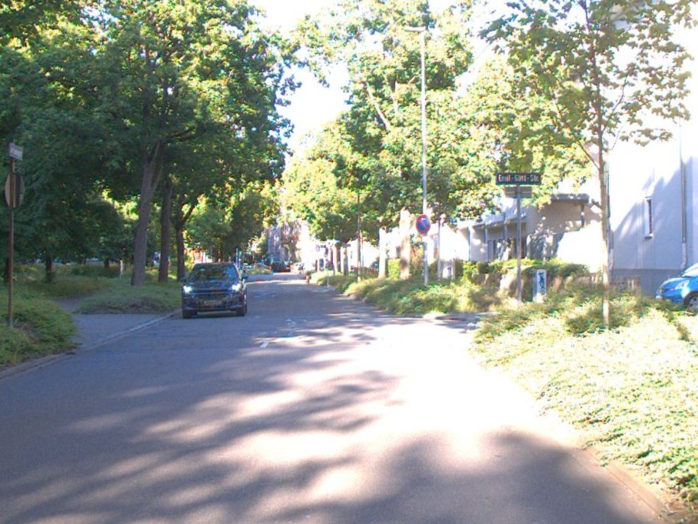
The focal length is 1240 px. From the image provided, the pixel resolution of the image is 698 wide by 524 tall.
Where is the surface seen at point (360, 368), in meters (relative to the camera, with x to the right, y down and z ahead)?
(0.16, 1.44, 17.56)

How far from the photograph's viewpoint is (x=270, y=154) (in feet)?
179

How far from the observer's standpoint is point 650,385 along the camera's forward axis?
32.4ft

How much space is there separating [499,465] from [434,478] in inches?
31.8

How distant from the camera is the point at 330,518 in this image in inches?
293

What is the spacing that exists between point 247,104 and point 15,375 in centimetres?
2806

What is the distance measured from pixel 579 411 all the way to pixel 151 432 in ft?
12.7

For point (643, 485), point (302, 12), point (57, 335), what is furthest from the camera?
point (302, 12)

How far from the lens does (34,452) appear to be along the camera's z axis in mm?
10395

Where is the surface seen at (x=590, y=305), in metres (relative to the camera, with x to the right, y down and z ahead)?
(3.44, 0.59, 17.54)

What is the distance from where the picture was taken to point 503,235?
70.0m

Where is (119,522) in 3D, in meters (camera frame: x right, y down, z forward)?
(-1.35, 1.46, 7.37)

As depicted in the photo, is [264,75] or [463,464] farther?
[264,75]

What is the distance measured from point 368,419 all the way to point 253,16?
34110mm

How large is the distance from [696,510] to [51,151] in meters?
42.4

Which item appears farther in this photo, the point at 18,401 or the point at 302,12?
the point at 302,12

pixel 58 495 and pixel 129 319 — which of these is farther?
pixel 129 319

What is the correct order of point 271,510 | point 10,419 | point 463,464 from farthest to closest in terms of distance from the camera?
point 10,419
point 463,464
point 271,510

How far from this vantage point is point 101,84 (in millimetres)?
46947

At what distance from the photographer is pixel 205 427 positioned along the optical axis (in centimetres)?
1164

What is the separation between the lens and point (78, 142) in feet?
138

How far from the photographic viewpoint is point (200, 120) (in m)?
43.7

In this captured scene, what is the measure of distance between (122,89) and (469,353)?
25679mm
